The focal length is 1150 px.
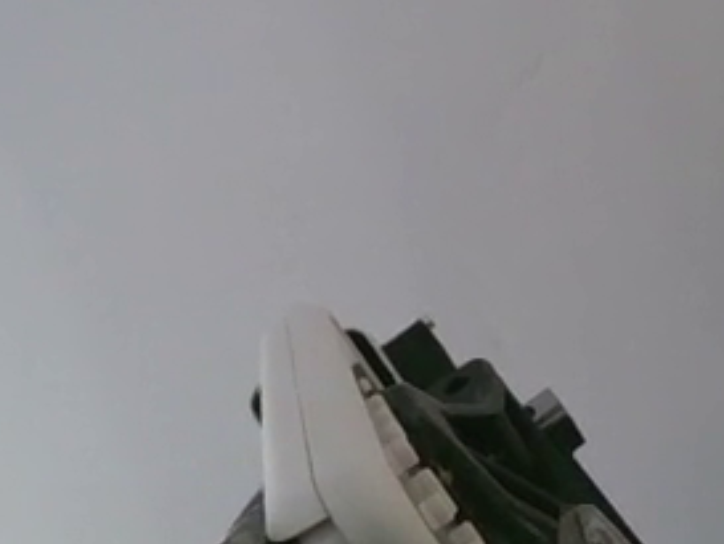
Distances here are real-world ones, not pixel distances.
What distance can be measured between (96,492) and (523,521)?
1.583 ft

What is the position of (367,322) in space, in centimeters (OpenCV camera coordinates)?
(0.4, 2.9, 63.6)

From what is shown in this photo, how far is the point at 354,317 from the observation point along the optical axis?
2.081 feet

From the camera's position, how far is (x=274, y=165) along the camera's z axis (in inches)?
24.03

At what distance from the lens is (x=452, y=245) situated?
2.071 ft

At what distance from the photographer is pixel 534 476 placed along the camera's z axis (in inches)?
10.15

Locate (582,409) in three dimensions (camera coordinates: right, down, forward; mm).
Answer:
(130, 81, 663)

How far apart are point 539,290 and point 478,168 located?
0.078 meters

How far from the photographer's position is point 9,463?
63.4 centimetres

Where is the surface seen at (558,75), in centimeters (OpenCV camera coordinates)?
(10.6, -10.4, 61.4)

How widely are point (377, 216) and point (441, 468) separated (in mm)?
435

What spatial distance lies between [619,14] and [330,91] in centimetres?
15.8

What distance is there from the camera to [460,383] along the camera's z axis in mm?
296

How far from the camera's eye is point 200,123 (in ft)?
1.975

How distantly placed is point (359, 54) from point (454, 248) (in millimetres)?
115

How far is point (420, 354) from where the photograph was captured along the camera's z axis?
1.112 ft

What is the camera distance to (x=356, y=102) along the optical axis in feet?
1.992

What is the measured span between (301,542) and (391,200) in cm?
50.0
